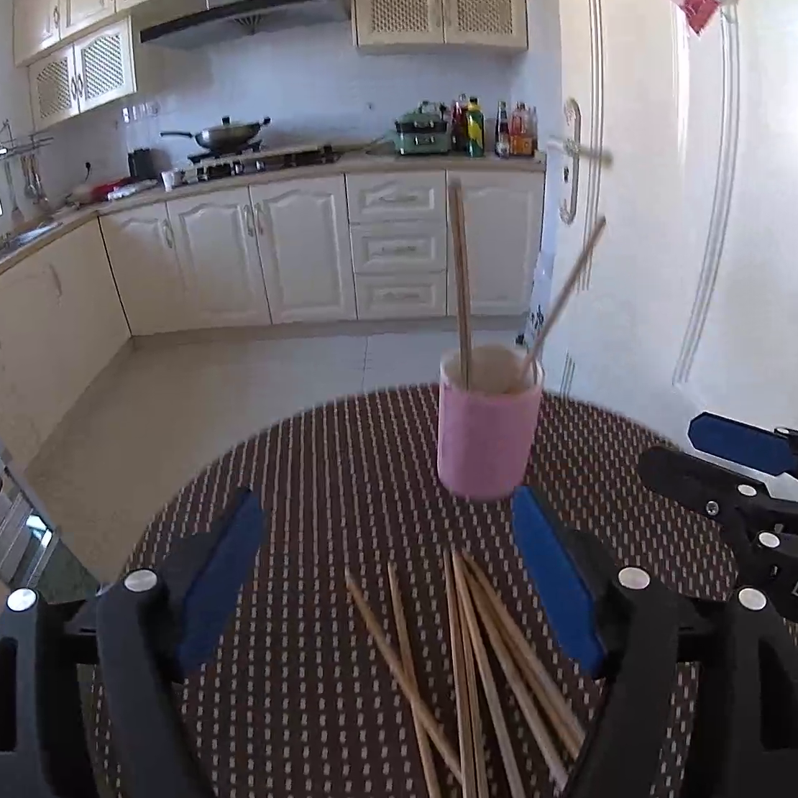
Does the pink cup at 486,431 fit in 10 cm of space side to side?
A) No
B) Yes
B) Yes
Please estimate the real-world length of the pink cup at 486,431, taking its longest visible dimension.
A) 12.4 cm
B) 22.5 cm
A) 12.4 cm
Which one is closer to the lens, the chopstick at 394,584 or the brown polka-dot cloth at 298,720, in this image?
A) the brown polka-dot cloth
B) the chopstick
A) the brown polka-dot cloth
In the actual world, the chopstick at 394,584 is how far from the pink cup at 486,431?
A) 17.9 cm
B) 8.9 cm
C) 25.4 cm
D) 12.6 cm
D) 12.6 cm
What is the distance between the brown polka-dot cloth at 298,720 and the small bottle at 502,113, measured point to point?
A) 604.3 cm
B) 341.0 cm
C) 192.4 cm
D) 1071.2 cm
C) 192.4 cm
